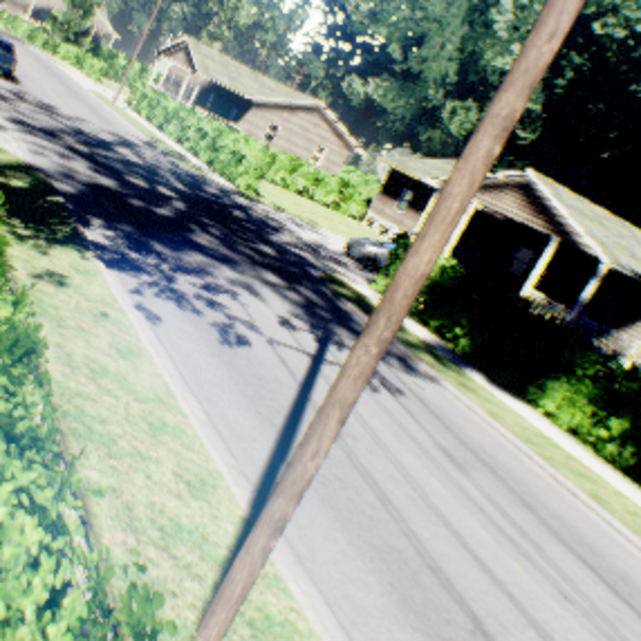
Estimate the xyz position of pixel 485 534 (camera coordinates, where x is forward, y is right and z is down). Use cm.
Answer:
(1091, 206, 276)

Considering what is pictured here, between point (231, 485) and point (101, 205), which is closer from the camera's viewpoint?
point (231, 485)

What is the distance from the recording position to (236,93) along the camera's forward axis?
52732 mm

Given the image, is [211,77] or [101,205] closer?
[101,205]

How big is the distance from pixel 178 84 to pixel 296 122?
1662cm

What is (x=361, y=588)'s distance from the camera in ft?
25.7

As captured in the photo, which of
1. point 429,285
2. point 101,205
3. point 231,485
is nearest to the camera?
point 231,485

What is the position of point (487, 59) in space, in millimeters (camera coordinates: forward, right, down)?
(81168, 17876, -29150)

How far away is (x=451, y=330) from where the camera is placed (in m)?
22.9

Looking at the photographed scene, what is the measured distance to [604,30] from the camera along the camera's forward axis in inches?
2095

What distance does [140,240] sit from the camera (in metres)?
15.7

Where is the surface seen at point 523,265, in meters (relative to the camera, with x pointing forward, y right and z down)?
(44.68, 11.17, -3.56)

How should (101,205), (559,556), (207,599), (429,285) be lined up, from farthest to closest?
1. (429,285)
2. (101,205)
3. (559,556)
4. (207,599)

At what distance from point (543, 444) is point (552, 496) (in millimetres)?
2871

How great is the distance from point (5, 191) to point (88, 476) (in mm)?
8862

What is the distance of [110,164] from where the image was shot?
2292 centimetres

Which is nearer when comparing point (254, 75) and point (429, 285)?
point (429, 285)

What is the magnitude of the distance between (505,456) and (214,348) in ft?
20.9

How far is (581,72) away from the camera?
181 ft

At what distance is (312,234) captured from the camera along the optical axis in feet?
106

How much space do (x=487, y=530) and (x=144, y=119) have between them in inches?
1552

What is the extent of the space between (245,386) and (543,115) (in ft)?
169

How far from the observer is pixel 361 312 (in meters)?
20.5
